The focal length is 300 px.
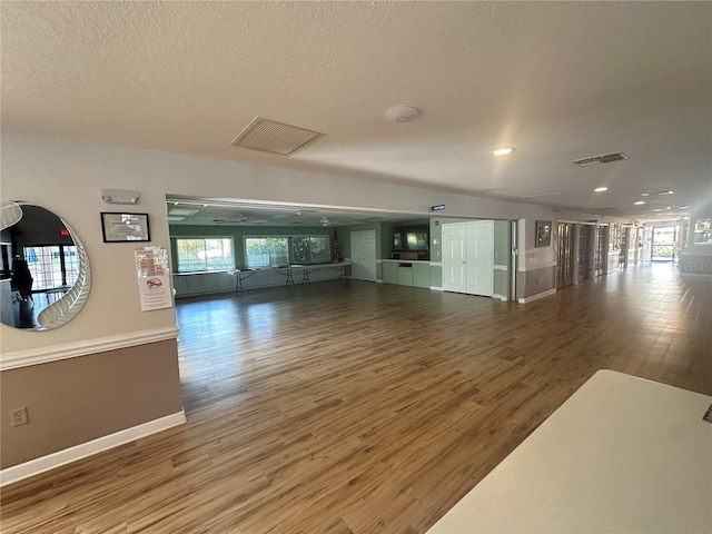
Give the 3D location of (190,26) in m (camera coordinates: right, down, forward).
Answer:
(-0.60, -0.88, 1.09)

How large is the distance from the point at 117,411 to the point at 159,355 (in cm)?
49

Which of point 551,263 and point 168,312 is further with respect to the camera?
point 551,263

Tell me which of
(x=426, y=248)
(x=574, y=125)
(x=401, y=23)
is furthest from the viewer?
(x=426, y=248)

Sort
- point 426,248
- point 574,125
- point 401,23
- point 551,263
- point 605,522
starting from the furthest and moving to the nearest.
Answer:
point 426,248
point 551,263
point 574,125
point 401,23
point 605,522

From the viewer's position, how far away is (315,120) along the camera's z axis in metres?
1.95

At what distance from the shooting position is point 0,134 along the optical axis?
1.98 meters

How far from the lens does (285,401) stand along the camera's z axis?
302 centimetres

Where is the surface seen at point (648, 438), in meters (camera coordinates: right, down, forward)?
(1.02, 0.60, 1.04)

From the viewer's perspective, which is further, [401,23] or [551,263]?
[551,263]

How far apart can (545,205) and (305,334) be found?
252 inches

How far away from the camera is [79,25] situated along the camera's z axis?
107cm

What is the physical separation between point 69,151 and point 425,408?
3.56 metres

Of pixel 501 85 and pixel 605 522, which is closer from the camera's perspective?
pixel 605 522

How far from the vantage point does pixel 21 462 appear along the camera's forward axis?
2.09 m

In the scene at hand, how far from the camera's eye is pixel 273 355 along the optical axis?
13.9 ft

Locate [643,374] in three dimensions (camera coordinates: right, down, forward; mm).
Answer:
(3212, 1199, 3334)

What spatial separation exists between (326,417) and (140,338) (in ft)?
5.65

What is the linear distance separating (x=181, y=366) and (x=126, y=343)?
169 cm

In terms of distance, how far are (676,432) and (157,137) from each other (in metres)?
3.23

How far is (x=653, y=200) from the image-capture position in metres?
6.70

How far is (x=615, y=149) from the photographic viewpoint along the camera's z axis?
2.68m

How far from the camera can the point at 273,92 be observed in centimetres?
158
